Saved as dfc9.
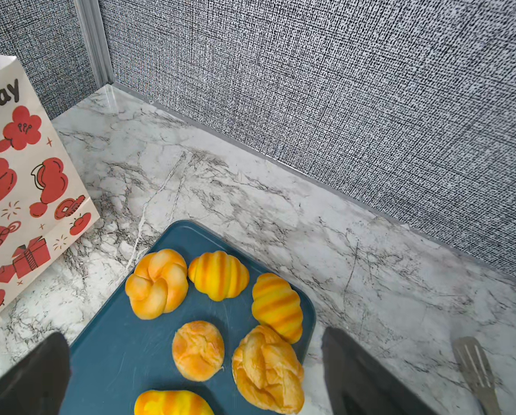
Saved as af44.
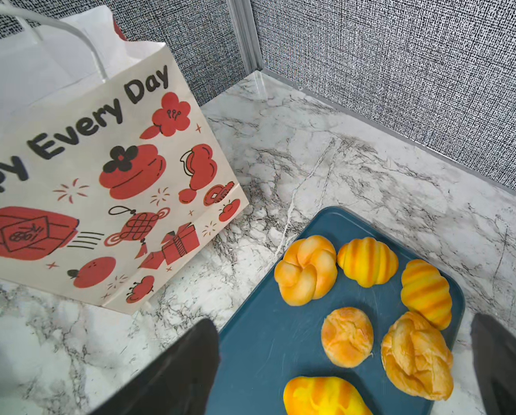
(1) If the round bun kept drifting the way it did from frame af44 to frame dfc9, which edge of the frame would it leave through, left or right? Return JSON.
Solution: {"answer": "left"}
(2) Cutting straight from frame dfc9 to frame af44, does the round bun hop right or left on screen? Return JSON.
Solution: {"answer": "right"}
